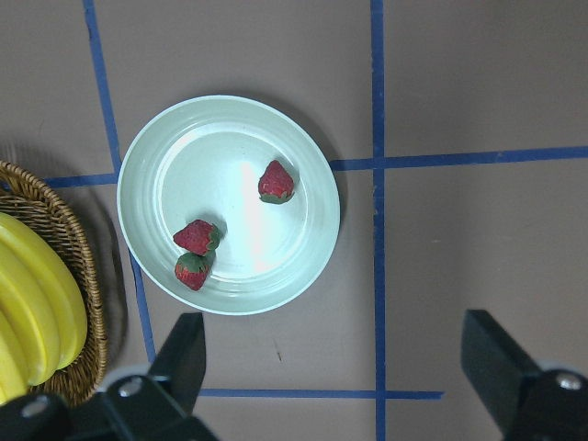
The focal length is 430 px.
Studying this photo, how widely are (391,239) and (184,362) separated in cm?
29.3

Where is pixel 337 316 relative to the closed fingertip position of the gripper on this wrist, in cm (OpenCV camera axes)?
(2.4, 5.5, 25.5)

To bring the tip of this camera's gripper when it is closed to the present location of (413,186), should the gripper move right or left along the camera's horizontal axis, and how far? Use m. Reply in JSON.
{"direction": "right", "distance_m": 0.087}

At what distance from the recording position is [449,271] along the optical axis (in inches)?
15.37

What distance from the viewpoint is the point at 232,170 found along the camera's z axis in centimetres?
38.1

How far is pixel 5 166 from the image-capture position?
0.37m

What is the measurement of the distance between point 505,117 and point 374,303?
0.652ft

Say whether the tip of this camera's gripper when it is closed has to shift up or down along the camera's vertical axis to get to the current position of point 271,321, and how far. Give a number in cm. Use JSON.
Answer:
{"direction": "down", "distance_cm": 6.2}

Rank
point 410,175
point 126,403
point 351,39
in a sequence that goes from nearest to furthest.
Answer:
point 126,403 < point 351,39 < point 410,175

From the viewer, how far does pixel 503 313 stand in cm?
39.6

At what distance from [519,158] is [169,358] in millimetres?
338

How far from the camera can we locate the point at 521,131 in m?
0.35

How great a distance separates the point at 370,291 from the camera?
404mm

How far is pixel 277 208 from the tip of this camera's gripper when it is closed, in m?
0.23

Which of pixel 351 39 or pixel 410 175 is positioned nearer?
pixel 351 39

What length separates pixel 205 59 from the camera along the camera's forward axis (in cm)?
36.2

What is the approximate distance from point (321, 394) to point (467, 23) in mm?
366

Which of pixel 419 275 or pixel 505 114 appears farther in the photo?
pixel 419 275

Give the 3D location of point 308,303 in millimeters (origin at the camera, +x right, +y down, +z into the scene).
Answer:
(7, 82, 414)

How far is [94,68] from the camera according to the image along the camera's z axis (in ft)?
1.23

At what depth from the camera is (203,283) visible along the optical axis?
0.40 m

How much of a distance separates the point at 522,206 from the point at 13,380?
1.469 ft

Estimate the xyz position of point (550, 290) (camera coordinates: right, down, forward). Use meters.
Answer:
(0.225, 0.064, 0.385)

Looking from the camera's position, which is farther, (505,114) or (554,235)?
(554,235)

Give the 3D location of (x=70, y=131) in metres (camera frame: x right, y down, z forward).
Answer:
(-0.212, -0.080, 0.393)

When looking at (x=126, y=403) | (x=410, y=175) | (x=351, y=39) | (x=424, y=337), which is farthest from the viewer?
(x=424, y=337)

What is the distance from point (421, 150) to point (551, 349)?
227mm
